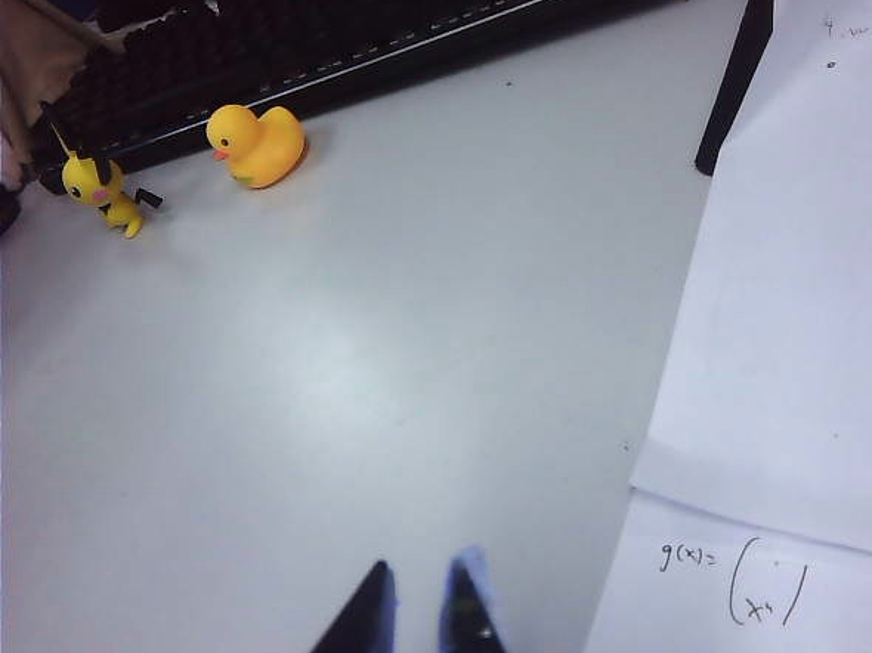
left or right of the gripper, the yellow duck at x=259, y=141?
left
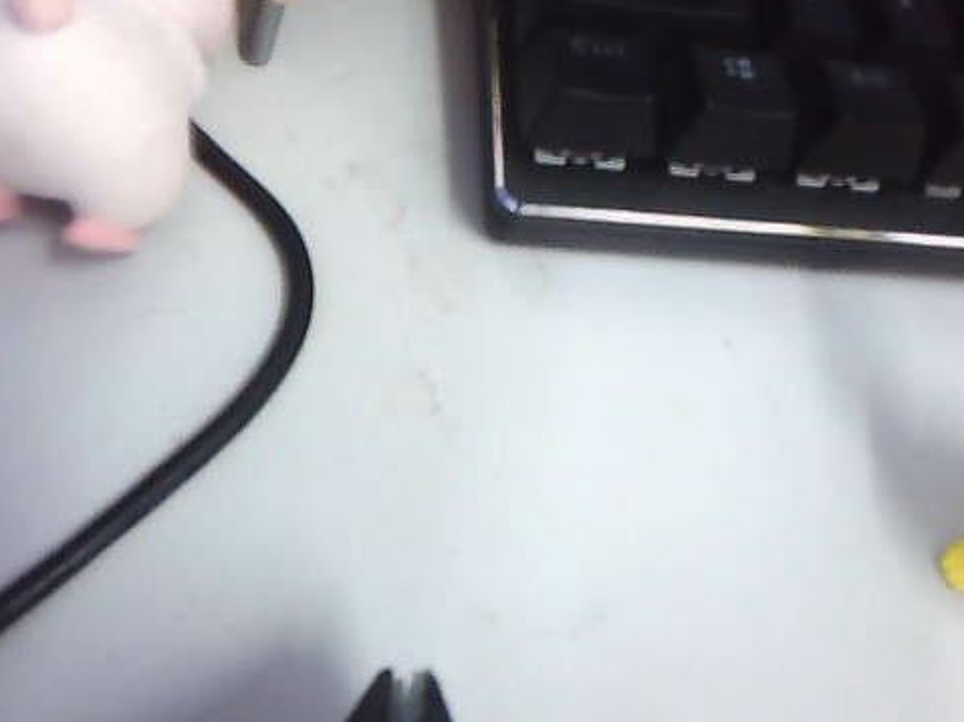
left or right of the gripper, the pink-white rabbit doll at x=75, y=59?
left
